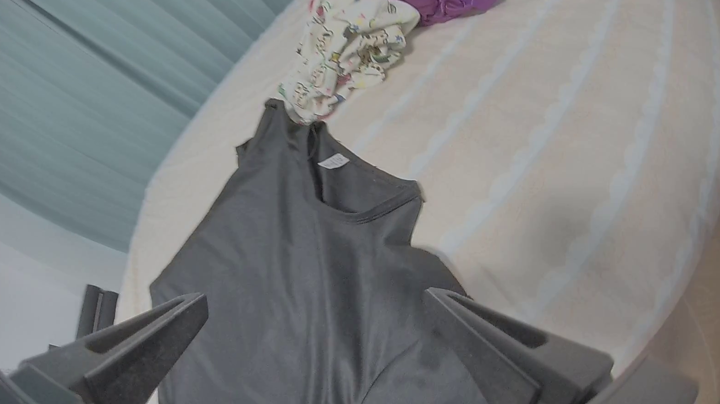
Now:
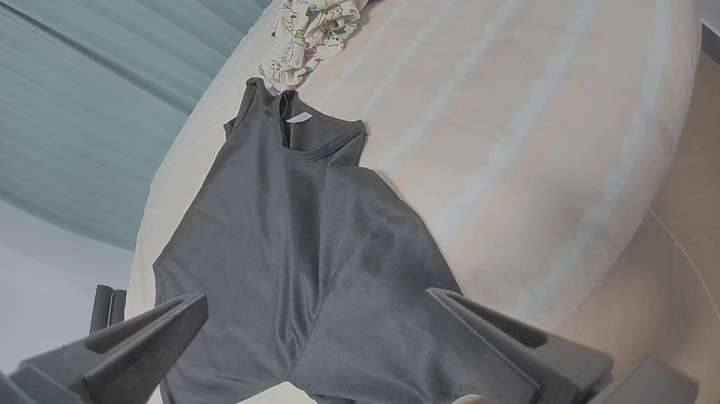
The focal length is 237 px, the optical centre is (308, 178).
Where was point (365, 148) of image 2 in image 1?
[419, 217]
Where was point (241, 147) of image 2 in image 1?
[255, 176]
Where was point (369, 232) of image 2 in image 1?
[428, 327]
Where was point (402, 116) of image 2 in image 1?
[467, 186]
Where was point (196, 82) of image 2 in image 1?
[200, 85]
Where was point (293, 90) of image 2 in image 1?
[321, 121]
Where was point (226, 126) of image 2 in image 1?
[238, 148]
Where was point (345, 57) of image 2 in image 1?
[387, 92]
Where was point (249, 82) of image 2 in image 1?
[268, 103]
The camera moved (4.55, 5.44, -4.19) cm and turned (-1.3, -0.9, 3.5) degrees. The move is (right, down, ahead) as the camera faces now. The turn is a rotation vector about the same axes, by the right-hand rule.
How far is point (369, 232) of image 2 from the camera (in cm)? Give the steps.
In image 1: (428, 327)
Lens distortion: too large to triangulate
Depth by eye ≈ 18.3 cm
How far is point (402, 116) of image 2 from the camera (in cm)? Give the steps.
In image 1: (467, 186)
Lens distortion: too large to triangulate
Depth by eye ≈ 21.8 cm
